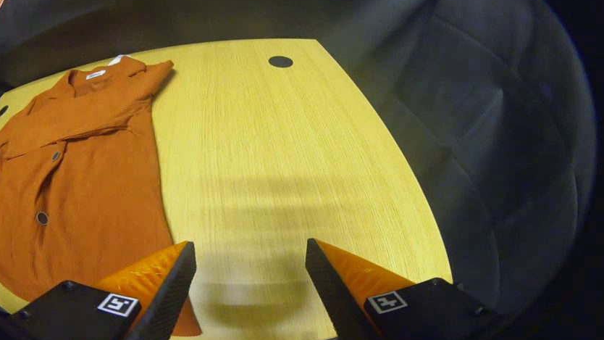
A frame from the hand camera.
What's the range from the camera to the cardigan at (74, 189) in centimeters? 20.4 cm.
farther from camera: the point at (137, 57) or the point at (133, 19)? The point at (137, 57).
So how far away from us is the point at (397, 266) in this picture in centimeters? 26.6 cm.
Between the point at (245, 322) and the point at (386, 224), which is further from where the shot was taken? The point at (386, 224).
